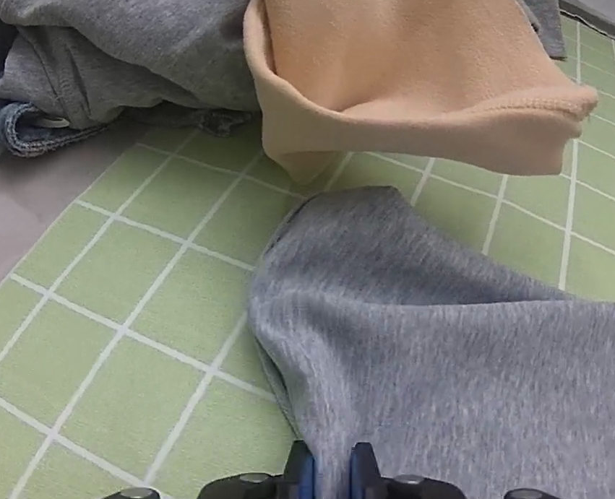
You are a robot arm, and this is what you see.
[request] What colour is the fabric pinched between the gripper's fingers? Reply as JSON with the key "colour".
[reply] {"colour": "grey"}
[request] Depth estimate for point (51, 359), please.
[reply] 165 millimeters
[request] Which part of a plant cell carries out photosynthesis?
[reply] The chloroplast
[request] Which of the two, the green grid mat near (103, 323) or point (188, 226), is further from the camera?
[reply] point (188, 226)
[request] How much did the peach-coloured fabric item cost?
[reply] The photo can't tell us that.
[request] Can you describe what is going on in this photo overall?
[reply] Several pieces of fabric or clothing lie on a surface with a grid of pale lines. A gripper at the bottom edge is holding part of one piece, while other pieces sit further back.
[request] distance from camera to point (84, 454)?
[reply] 146 millimeters
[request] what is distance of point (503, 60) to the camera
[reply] 152 millimeters
